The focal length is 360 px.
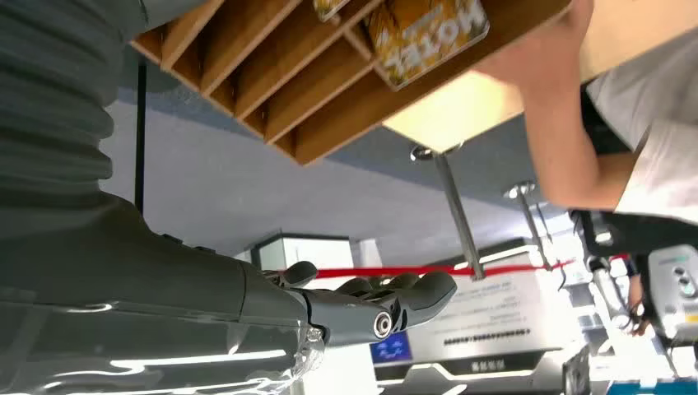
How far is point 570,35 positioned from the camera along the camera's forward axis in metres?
0.237

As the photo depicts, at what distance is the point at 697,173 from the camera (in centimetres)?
30.4

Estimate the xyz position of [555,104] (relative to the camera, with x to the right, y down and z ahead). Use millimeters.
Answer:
(169, -79, 286)

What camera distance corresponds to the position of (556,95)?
0.278 m

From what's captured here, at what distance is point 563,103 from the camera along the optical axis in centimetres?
28.3

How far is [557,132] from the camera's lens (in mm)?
305

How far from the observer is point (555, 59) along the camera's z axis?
25.1 cm

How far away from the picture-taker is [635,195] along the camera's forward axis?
0.329m

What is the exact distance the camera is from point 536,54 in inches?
9.73

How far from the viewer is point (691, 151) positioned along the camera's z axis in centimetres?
30.5
